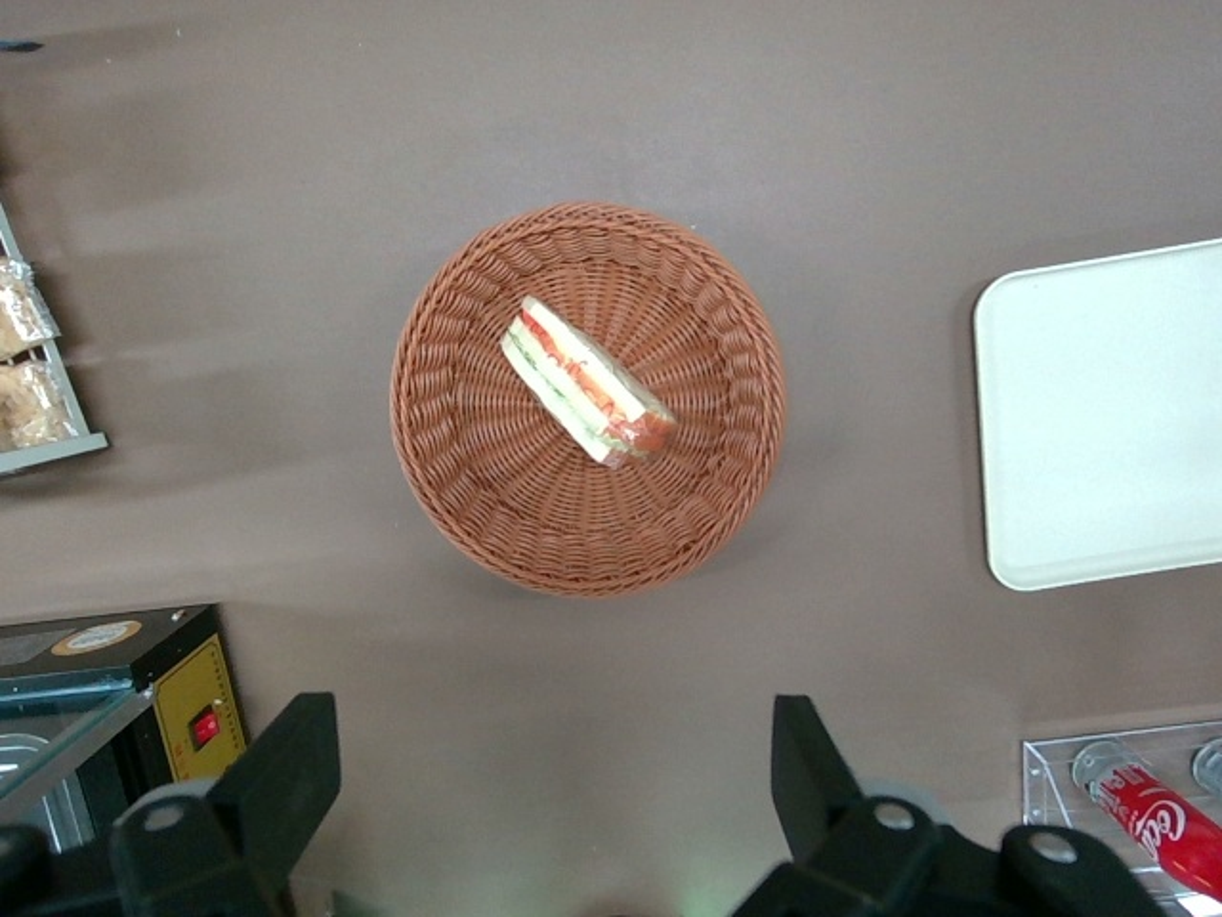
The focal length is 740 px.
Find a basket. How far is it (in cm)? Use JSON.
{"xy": [459, 461], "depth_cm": 59.7}
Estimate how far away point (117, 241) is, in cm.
58.3
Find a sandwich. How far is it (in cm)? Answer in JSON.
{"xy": [583, 384], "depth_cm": 49.5}
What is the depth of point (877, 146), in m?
0.56
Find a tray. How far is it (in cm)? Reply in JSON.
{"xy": [1108, 421], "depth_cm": 60.1}
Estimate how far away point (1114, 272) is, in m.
0.58
